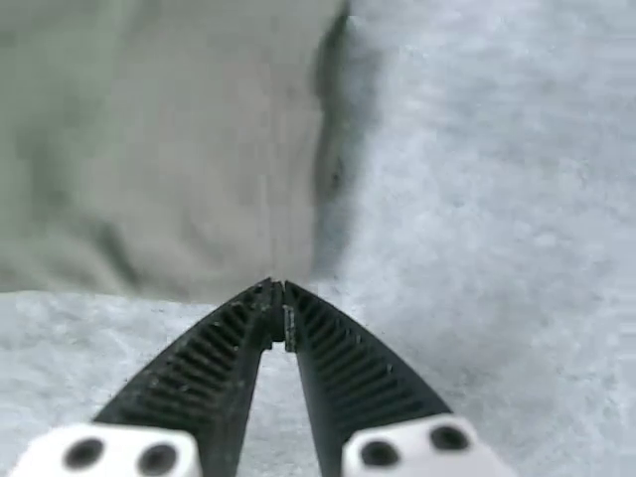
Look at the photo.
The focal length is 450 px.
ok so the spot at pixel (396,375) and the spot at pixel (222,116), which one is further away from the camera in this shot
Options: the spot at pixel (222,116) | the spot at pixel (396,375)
the spot at pixel (222,116)
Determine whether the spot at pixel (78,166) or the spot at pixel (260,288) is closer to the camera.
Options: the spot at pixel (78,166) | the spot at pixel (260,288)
the spot at pixel (260,288)
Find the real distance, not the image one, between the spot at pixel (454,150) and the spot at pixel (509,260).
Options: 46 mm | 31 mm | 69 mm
69 mm
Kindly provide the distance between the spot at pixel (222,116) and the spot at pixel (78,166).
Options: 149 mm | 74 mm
74 mm
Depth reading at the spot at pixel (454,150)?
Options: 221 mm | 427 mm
221 mm
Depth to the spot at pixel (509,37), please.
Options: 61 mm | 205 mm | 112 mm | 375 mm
205 mm
